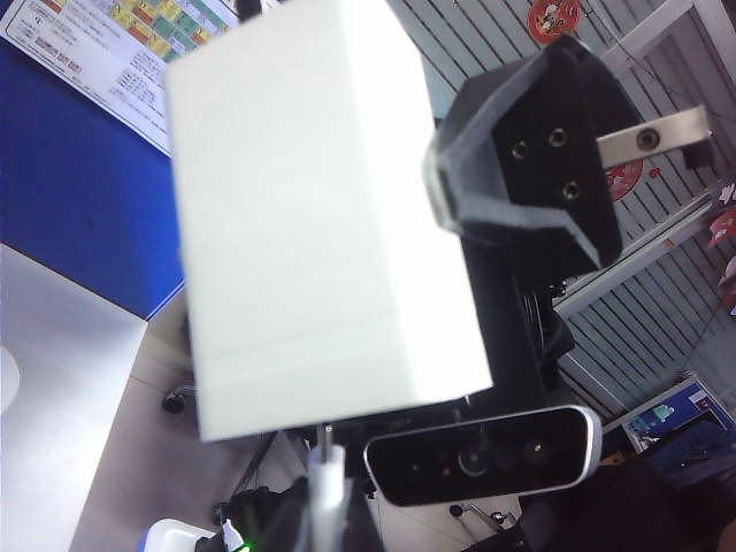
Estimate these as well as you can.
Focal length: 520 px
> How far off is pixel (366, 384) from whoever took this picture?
Maybe 3 in.
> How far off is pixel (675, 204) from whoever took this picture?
Maybe 94 in.
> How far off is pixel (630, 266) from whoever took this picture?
Maybe 100 in.
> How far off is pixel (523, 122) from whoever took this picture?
Maybe 6 in.
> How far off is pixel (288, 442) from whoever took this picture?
Maybe 73 in.
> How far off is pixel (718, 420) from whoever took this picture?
Maybe 115 in.
